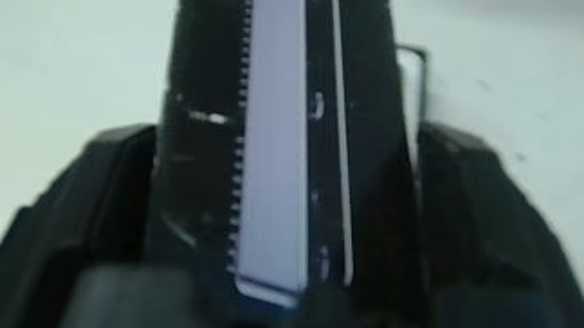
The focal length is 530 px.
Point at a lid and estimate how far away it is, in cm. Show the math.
Pixel: (283, 109)
Opposite edges: (161, 116), (402, 116)
Size in the image = 402 - 161 = 241 px
True size ≈ 5.0 cm
Distance from the camera = focal length × true size / size in the image = 530 × 5.0 / 241 = 11.0 cm
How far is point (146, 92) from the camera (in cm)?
24.8
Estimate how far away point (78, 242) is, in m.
0.074
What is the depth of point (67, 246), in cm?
7.3
